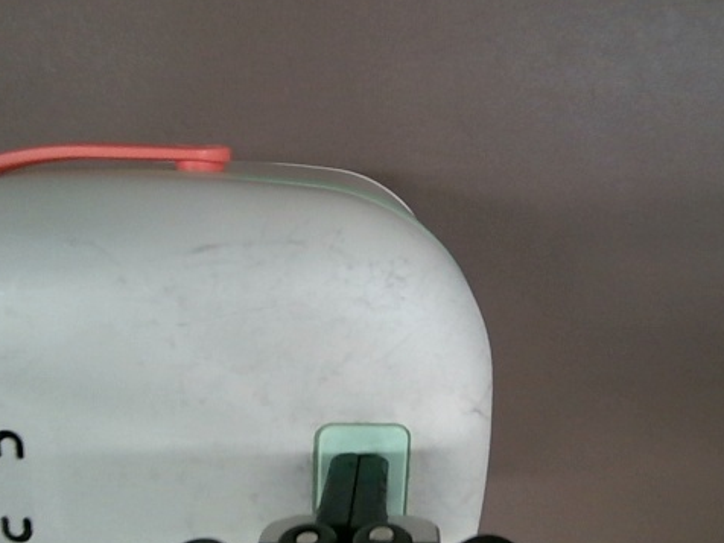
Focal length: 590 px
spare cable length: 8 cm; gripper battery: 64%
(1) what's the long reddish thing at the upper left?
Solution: looks like a handle
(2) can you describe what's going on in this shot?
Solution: a pale, rounded case-like object with some scuff marks fills the left and middle of the view, against a plain brownish background. it has a coral-red bar along its top and a mint green rectangular patch lower down. dark gripper fingers reach in from the bottom edge, in front of the green patch.
(3) Find out if the spot located at (362, 443) is farther than 0.11 metres from the camera
Solution: yep
(4) Depth to the spot at (236, 520), please. (in m) Number only.
Solution: 0.156
(5) Which object, the spot at (186, 215) or the spot at (501, 344), has more distance to the camera?
Solution: spot at (501, 344)
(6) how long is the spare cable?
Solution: the spare cable is 8 cm long.
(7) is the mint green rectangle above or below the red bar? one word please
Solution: below
(8) quick check: the spot at (581, 158) or the spot at (12, 438) closer to cam?
Solution: spot at (12, 438)
